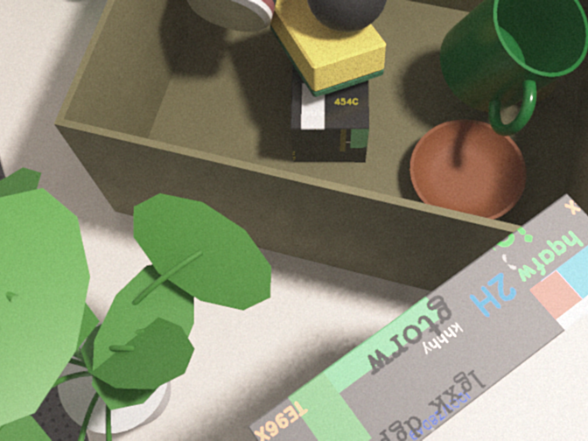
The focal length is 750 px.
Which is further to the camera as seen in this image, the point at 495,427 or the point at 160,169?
the point at 495,427

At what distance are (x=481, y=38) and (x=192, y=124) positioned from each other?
0.928 ft

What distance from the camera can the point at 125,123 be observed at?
25.91 inches

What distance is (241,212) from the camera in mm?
604

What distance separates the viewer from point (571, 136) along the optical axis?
70.4cm

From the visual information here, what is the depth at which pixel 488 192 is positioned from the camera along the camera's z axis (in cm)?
68.3

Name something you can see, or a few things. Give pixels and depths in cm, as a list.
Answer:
- bowl (468,169): 69.2 cm
- sponge (325,49): 61.7 cm
- mug (494,66): 60.2 cm

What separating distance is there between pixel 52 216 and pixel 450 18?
21.79 inches

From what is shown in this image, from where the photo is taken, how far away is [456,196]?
68.2cm

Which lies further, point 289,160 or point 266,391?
point 289,160

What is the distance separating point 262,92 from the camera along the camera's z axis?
0.735 metres

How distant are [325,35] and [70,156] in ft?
0.909

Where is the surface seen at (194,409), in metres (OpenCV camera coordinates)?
(-0.084, 0.160, 0.629)

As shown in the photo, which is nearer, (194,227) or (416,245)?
(194,227)

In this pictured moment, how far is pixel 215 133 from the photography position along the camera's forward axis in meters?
0.721

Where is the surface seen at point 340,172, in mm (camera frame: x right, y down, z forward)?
(44, -45, 700)

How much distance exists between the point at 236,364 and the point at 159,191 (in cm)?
16.3

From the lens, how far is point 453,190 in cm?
68.5
